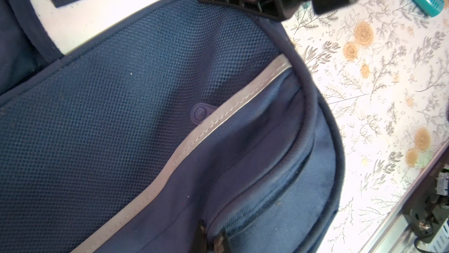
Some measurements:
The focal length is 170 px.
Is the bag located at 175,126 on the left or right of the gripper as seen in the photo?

Left

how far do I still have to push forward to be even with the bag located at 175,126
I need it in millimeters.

About 51 mm

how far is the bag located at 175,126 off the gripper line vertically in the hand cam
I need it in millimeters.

36 mm up

